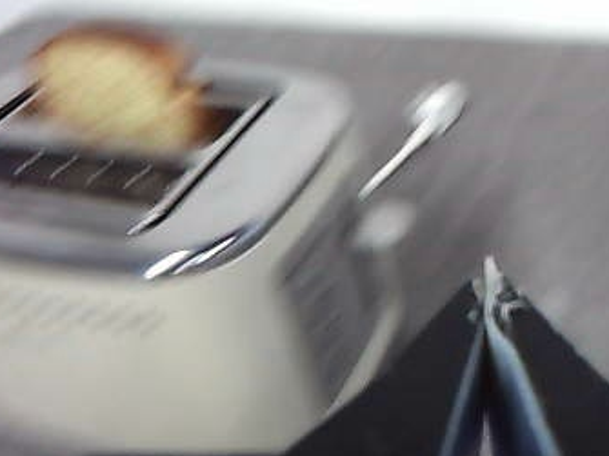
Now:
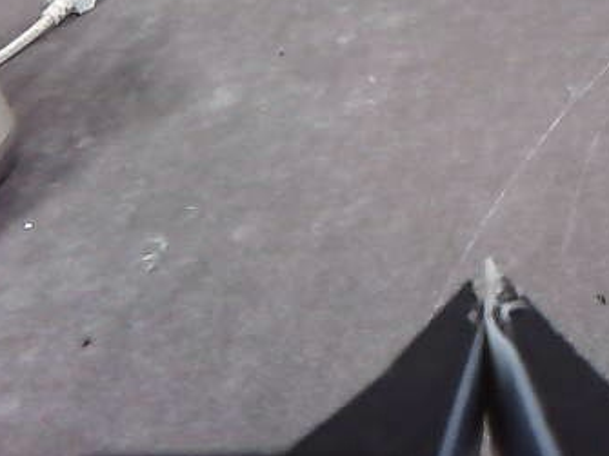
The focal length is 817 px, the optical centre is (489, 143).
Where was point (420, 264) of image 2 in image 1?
out of view
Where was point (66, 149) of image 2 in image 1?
hidden
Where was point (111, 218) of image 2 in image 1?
hidden
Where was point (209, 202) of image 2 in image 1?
hidden
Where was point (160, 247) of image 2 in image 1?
out of view
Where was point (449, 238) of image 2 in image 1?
out of view
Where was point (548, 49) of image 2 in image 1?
out of view
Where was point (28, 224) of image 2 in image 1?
hidden
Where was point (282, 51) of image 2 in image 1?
out of view
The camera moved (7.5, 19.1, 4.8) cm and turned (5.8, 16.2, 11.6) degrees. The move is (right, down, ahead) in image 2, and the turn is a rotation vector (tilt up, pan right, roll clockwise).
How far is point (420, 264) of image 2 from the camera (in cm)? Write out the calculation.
In image 1: out of view, so can't triangulate
Estimated depth ≈ 33.3 cm
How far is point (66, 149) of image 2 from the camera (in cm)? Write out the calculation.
In image 1: hidden, so can't triangulate
Estimated depth ≈ 44.9 cm
